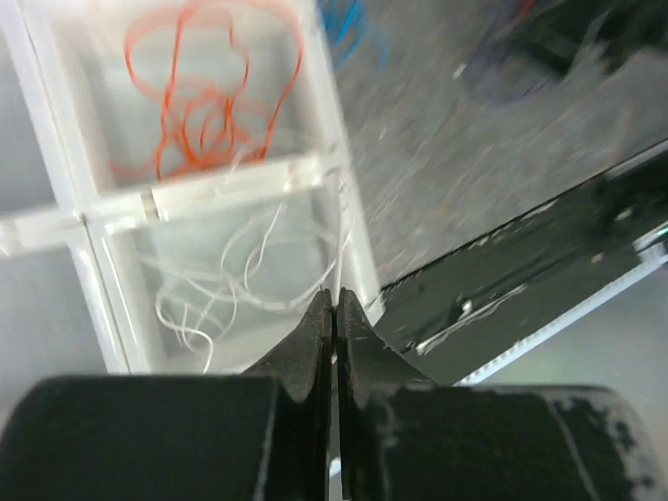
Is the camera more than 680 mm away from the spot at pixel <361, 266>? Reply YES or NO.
NO
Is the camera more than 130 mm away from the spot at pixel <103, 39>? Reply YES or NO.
YES
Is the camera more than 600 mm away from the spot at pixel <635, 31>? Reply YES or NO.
NO
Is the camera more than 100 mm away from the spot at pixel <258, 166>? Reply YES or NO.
YES
